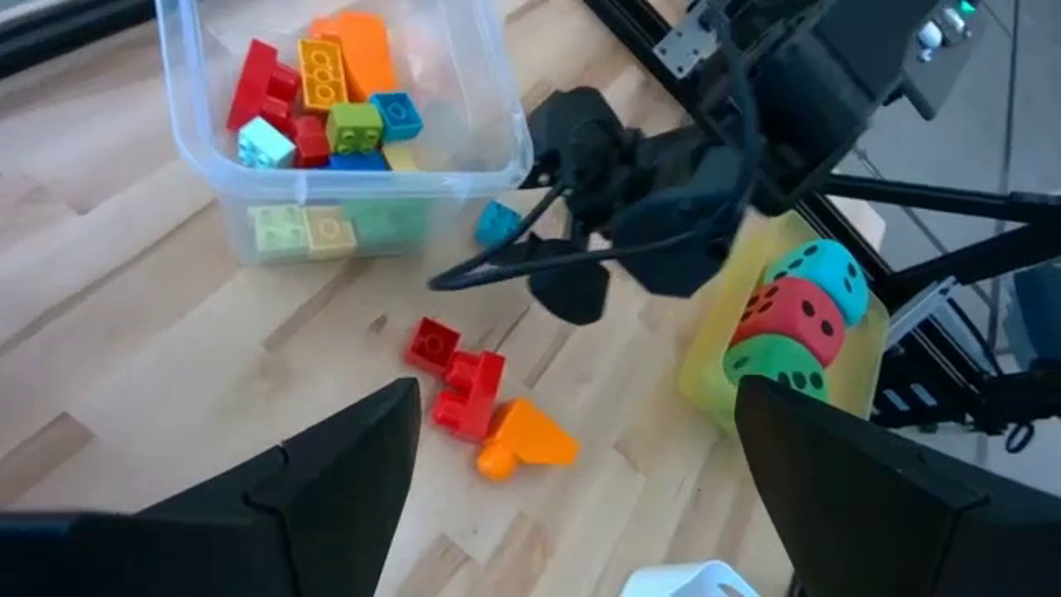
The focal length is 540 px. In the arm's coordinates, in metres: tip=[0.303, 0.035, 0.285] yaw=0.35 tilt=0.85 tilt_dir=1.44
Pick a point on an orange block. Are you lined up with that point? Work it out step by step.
Orange block: pixel (528, 440)
Where the gripper would land if it went straight down: (345, 481)
Error right in the picture ≈ 0.122 m
Error up in the picture ≈ 0.031 m
Picture right, in the arm's axes = (cos(yaw), sin(yaw)) = (cos(0.35), sin(0.35)) = (0.939, 0.343)
Picture up, in the arm's axes = (-sin(yaw), cos(yaw)) = (-0.343, 0.939)
Move = error right · picture right + error up · picture up = 0.122 · (0.939, 0.343) + 0.031 · (-0.343, 0.939) = (0.104, 0.071) m
Goal = tip + move = (0.303, 0.035) + (0.104, 0.071) = (0.407, 0.106) m
Length of the move = √(0.104² + 0.071²) = 0.126 m
Lined up (within 0.02 m)? 0.126 ≥ 0.02, so no
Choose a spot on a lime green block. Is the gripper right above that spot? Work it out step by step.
Lime green block: pixel (282, 232)
Where the gripper would land if it went straight down: (345, 481)
Error right in the picture ≈ -0.065 m
Error up in the picture ≈ 0.159 m
Picture right, in the arm's axes = (cos(yaw), sin(yaw)) = (cos(0.35), sin(0.35)) = (0.939, 0.343)
Picture up, in the arm's axes = (-sin(yaw), cos(yaw)) = (-0.343, 0.939)
Move = error right · picture right + error up · picture up = -0.065 · (0.939, 0.343) + 0.159 · (-0.343, 0.939) = (-0.116, 0.127) m
Goal = tip + move = (0.303, 0.035) + (-0.116, 0.127) = (0.187, 0.162) m
Length of the move = √((-0.116)² + 0.127²) = 0.172 m
Lined up (within 0.02 m)? 0.172 ≥ 0.02, so no
